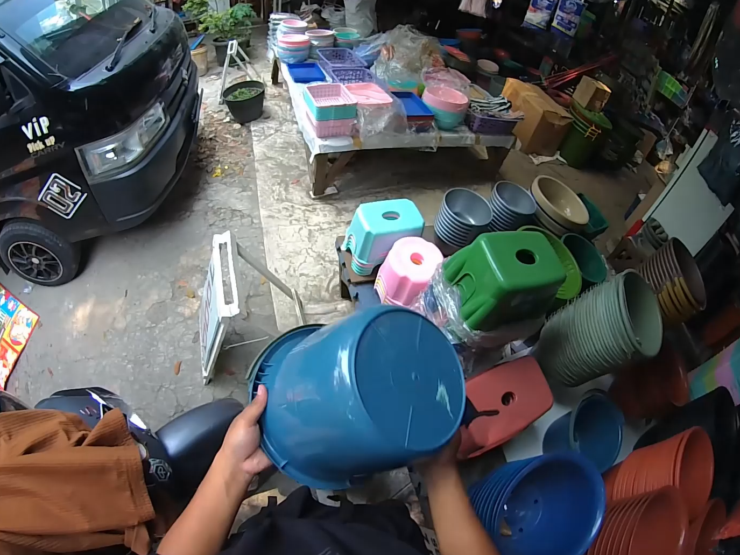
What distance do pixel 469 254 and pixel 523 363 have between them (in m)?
0.328

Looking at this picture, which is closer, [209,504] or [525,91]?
[209,504]

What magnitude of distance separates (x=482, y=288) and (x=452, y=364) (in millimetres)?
304

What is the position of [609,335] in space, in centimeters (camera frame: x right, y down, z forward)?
(63.8, 15.5, 70.2)

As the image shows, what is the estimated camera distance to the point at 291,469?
1.350 feet

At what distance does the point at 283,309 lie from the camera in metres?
1.595

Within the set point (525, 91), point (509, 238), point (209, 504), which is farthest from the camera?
point (525, 91)

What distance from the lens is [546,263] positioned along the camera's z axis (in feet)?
2.257

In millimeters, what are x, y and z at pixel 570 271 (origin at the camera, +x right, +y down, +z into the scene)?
(762, -19, 1094)

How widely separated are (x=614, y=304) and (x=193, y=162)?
258.5cm

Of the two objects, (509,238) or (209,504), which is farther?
(509,238)

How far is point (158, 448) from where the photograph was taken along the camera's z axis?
1.999 ft

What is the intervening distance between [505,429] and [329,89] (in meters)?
1.869

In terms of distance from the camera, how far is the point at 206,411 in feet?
2.602

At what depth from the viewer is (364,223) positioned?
3.610 feet

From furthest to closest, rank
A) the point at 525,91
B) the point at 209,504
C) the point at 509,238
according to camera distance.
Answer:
the point at 525,91 > the point at 509,238 > the point at 209,504

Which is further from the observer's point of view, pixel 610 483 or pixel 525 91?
pixel 525 91

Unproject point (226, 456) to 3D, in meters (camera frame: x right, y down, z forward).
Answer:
(-0.189, 0.243, 0.369)

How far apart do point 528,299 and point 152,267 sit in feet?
6.164

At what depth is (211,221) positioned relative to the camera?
187.1cm

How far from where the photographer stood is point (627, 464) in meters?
0.731

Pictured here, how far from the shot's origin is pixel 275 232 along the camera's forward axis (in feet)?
6.144

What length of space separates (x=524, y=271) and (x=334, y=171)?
1468 millimetres
